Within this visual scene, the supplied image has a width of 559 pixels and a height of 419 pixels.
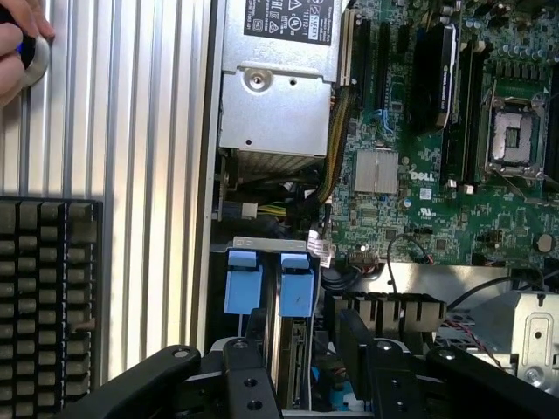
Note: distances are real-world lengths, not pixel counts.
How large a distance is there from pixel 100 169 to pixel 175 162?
2.95 inches

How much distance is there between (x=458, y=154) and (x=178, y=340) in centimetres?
34.6

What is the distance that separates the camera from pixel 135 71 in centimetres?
35.0

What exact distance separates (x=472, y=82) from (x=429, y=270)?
0.678 feet

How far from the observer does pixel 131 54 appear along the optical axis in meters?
0.348

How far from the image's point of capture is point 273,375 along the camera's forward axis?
222 millimetres

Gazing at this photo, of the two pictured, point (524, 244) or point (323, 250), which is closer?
point (323, 250)

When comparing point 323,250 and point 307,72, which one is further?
point 323,250

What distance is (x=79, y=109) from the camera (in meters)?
0.345

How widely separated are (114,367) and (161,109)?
274 millimetres

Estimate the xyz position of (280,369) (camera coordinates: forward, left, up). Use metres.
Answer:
(0.222, -0.001, -0.102)

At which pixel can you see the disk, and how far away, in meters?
[295,349], 0.222 meters

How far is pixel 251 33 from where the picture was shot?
0.193 metres

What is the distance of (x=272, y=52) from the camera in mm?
195

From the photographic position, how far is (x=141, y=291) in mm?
358

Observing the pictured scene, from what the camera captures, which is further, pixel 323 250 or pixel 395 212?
pixel 395 212

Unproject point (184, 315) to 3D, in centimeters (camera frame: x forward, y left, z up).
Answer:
(36.3, 10.0, -10.8)

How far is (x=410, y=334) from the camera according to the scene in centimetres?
28.9
